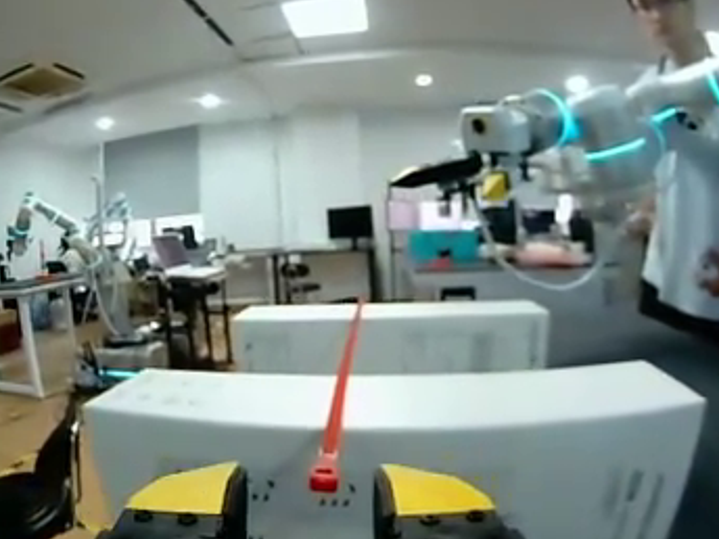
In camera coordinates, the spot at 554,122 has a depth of 61.1 centimeters.
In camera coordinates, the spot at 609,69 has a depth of 380.1 centimeters.
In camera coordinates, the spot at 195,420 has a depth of 16.1 centimeters.
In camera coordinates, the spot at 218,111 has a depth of 487.9 centimeters.
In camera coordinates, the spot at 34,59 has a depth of 259.6 centimeters.
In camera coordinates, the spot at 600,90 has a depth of 56.3 centimeters.
